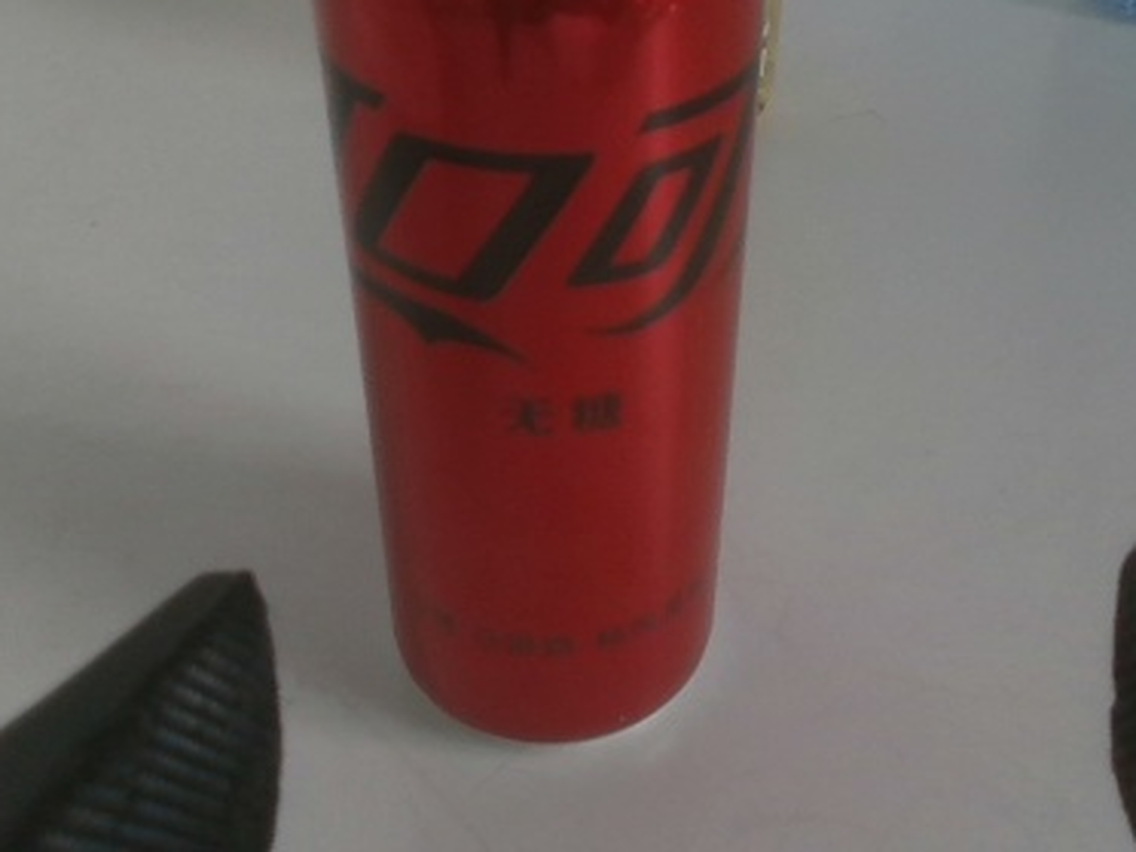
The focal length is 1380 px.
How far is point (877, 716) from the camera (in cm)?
24.0
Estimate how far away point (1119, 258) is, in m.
0.362
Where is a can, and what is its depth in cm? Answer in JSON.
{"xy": [542, 242], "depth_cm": 15.9}
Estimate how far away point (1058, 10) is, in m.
0.493
